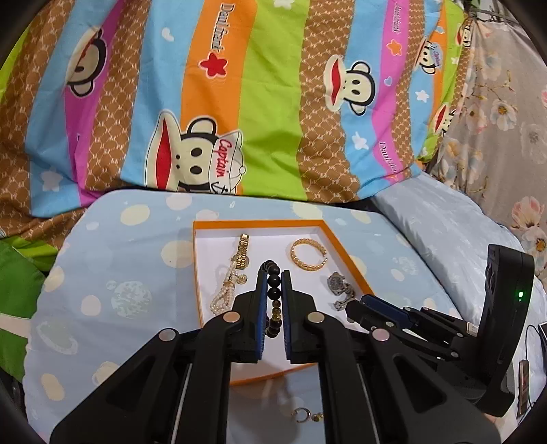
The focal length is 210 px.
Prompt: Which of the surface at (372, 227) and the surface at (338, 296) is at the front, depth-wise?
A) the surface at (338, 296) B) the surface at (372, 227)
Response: A

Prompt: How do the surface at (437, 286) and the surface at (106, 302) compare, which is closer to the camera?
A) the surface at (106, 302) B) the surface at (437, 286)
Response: A

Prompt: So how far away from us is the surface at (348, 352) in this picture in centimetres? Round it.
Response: 5 centimetres.

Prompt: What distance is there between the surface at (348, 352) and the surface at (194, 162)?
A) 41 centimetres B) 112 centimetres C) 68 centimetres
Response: A

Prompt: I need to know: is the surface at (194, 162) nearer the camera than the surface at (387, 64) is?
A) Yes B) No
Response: A

